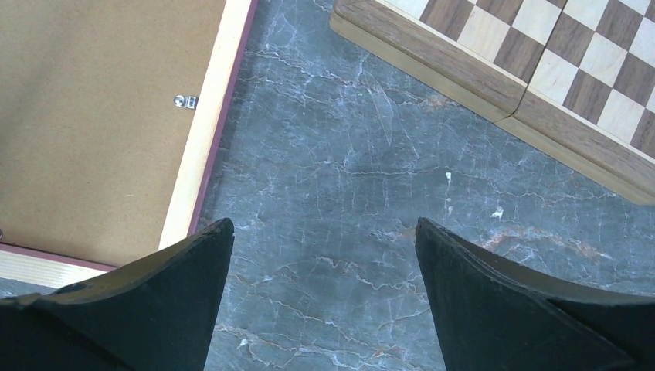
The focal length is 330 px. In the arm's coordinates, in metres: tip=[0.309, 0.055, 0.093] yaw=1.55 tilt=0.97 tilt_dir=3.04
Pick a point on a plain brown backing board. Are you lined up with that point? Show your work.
Plain brown backing board: at (101, 59)
Where the gripper would land if it went straight down: (309, 221)
Gap right in the image ≈ -0.136 m
Gap up in the image ≈ 0.103 m
Image right, in the arm's axes = (cos(yaw), sin(yaw)) = (cos(1.55), sin(1.55)) = (0.021, 1.000)
Image up, in the arm's axes = (-sin(yaw), cos(yaw)) = (-1.000, 0.021)
Move = gap right × image right + gap up × image up = -0.136 × (0.021, 1.000) + 0.103 × (-1.000, 0.021) = (-0.106, -0.134) m
New position = tip + move = (0.309, 0.055) + (-0.106, -0.134) = (0.203, -0.079) m
Distance to move = √((-0.106)² + (-0.134)²) = 0.171 m
Lined up (within 0.02 m)? 0.171 ≥ 0.02, so no
